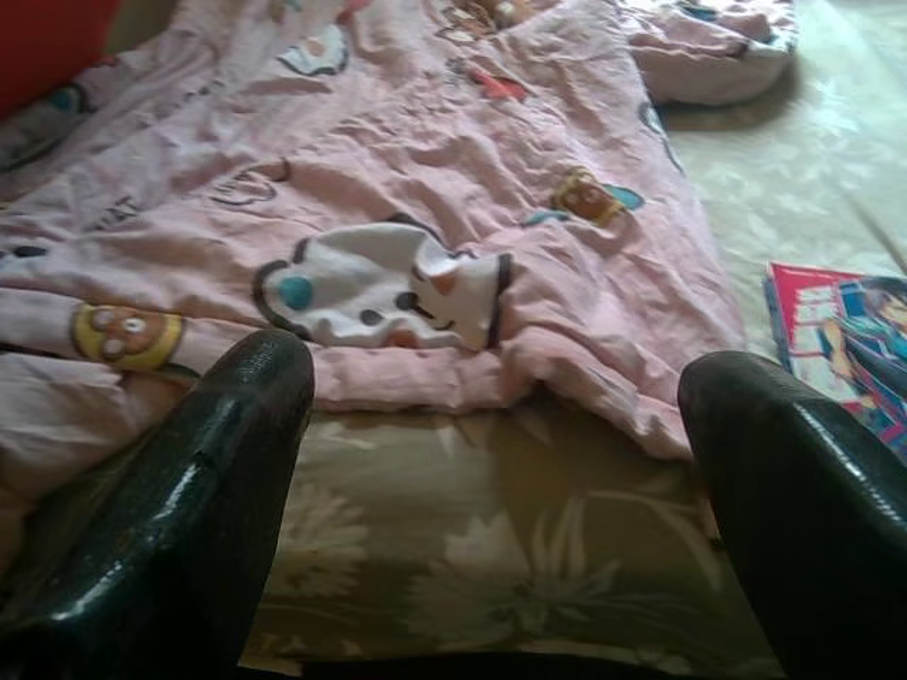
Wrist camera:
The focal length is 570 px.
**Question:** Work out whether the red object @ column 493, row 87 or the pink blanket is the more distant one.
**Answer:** The red object

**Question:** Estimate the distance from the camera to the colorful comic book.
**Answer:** 16.5 in

